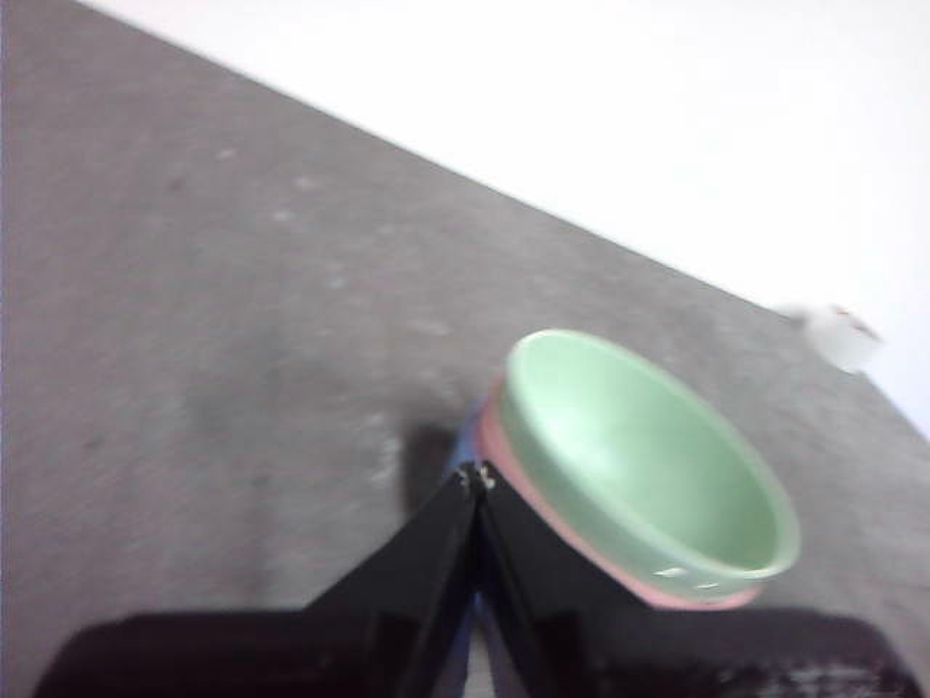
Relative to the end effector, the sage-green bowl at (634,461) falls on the right.
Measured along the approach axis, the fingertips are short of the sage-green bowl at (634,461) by 20.8 cm.
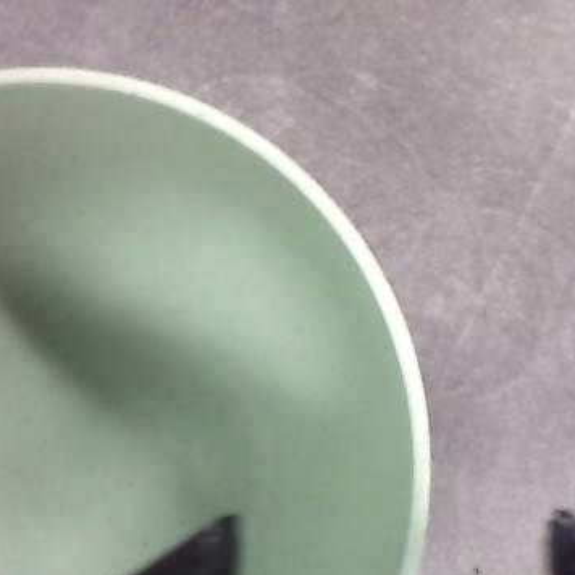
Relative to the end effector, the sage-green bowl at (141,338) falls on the left.
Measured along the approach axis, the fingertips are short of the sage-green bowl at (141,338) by 10.5 cm.
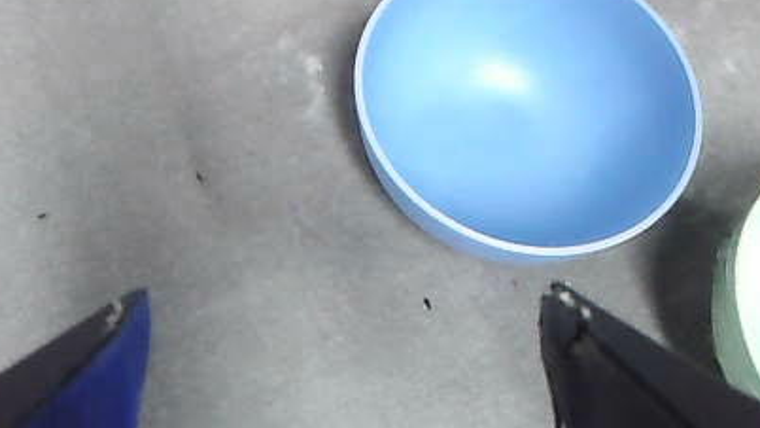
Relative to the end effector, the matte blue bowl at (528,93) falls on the right.
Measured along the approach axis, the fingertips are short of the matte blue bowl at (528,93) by 30.2 cm.
